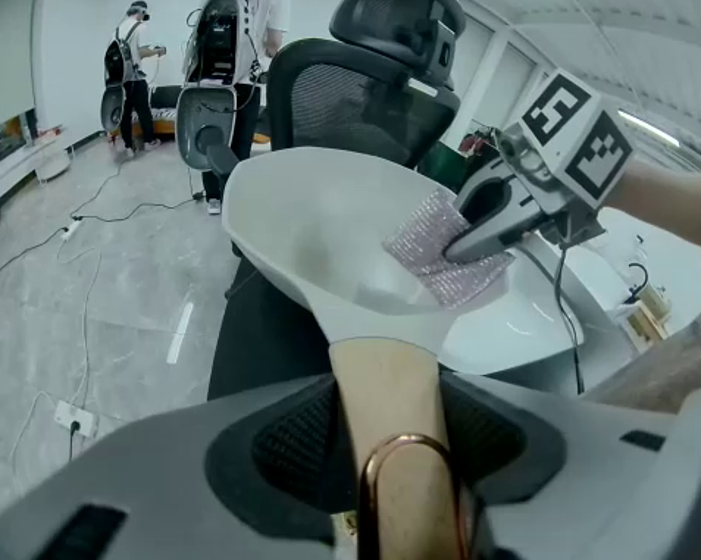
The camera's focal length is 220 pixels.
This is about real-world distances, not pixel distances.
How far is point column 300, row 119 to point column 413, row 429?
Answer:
0.436 m.
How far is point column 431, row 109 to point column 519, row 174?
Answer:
0.411 m.
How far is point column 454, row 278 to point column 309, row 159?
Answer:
0.244 m.
